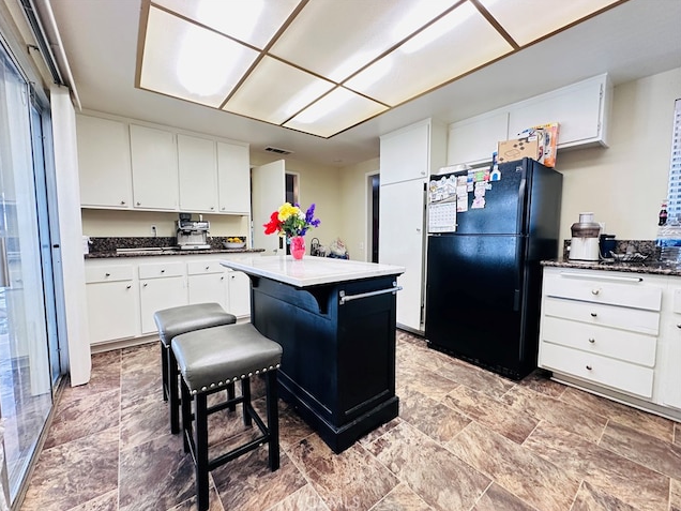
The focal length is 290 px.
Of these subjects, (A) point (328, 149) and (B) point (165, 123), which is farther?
(A) point (328, 149)

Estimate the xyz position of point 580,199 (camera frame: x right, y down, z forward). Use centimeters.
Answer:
(210, -48, 251)

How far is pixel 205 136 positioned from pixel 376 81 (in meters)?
2.25

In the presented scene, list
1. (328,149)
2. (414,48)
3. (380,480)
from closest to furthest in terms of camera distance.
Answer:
1. (380,480)
2. (414,48)
3. (328,149)

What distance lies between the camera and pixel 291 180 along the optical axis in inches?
190

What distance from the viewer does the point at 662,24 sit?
167 cm

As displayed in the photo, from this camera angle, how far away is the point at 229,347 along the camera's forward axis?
1267mm

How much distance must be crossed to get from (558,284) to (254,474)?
2.38 meters

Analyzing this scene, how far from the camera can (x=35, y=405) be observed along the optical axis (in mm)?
1627

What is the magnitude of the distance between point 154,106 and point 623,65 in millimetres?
3840

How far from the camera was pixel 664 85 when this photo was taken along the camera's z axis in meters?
2.12

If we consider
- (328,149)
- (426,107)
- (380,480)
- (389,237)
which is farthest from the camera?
(328,149)

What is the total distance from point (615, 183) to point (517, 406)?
1.96 meters

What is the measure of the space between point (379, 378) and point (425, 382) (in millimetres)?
718

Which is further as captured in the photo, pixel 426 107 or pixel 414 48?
pixel 426 107

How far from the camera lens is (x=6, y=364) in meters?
1.35

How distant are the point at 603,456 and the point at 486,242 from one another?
1.45 metres

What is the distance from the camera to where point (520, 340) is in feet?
7.29

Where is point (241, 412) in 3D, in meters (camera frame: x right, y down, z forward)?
(-0.64, 1.02, 1.86)

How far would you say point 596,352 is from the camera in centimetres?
201

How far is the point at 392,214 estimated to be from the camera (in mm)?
3418

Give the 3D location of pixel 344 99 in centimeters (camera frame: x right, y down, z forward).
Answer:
(3, -143, 263)
